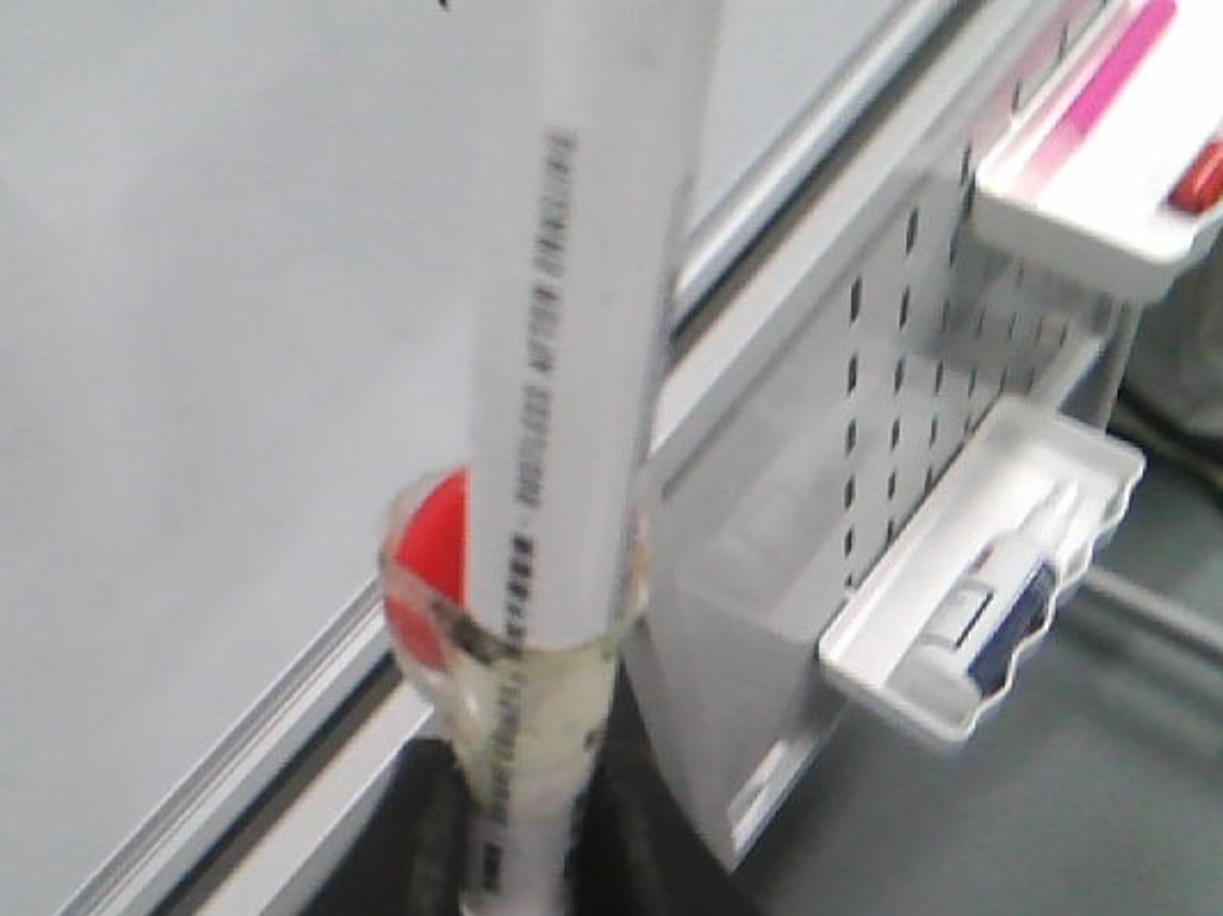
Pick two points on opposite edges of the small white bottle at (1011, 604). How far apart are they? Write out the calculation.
Real size ~ 4.6 cm
Edges: (964, 573), (1042, 625)
Size in pixels = sqrt((1042 - 964)**2 + (625 - 573)**2) = 94 px
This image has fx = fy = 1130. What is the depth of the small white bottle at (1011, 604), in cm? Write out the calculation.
Distance = focal length * real size / size in pixels = 1130 * 4.6 / 94 = 55.3 cm
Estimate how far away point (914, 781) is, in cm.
103.9
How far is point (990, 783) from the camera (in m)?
1.023
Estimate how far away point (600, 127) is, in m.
0.070
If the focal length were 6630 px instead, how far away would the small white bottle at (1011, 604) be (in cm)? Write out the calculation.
Distance = focal length * real size / size in pixels = 6630 * 4.6 / 94 = 324.4 cm
